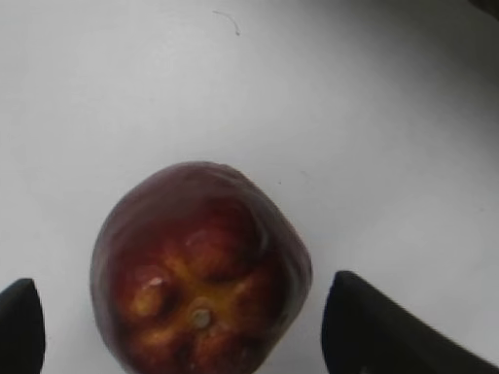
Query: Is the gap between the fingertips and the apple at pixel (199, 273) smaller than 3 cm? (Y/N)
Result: Y
